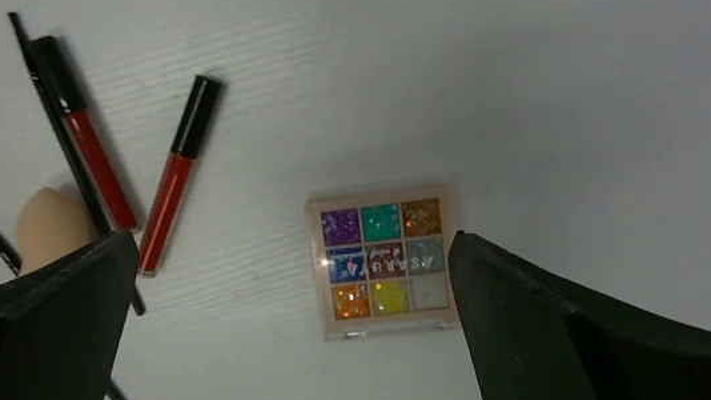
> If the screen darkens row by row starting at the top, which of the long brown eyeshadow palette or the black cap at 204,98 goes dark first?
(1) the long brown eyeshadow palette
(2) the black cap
2
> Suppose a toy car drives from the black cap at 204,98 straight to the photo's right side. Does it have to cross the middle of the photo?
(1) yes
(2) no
1
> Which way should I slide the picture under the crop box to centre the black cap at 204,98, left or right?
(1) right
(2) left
1
